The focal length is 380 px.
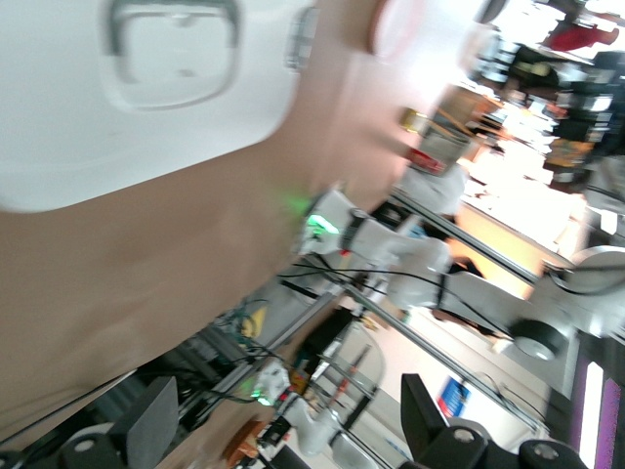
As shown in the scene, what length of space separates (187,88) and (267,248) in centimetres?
68.9

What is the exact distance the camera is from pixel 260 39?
1.218ft

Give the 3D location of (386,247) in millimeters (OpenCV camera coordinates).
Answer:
(193, 24, 1038)

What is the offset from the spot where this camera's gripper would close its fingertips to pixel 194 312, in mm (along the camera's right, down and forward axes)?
(-272, 109, 717)

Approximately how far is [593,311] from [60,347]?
3.178 feet

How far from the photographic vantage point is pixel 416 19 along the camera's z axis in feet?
3.024

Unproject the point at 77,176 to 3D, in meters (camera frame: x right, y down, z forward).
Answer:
(-0.188, -0.049, 0.296)

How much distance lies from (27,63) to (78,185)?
0.097 m

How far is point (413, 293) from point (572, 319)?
34.0 cm

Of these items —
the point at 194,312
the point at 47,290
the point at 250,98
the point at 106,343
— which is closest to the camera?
the point at 250,98

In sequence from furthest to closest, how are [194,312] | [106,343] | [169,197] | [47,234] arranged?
1. [194,312]
2. [106,343]
3. [169,197]
4. [47,234]

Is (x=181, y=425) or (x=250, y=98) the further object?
(x=181, y=425)

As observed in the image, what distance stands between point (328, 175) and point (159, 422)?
3.156ft

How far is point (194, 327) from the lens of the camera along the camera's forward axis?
0.925m

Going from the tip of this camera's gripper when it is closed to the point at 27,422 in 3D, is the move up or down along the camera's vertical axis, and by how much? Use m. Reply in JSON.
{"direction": "down", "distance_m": 0.246}

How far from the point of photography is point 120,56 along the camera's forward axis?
273 mm

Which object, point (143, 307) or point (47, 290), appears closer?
point (47, 290)

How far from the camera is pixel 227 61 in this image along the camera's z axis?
1.160 ft

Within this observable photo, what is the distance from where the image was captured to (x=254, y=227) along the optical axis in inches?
34.84

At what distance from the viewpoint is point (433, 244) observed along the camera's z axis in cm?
104.1

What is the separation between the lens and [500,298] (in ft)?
2.921

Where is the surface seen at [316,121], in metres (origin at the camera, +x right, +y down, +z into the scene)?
(0.003, -0.261, 0.842)

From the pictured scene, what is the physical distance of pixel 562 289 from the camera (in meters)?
0.785

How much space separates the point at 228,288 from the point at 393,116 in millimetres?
741

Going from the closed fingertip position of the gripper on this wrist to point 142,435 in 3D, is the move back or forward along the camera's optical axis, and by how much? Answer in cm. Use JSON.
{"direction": "back", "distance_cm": 4.5}

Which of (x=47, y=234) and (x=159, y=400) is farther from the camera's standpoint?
(x=47, y=234)

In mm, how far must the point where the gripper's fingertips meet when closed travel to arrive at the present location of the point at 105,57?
256
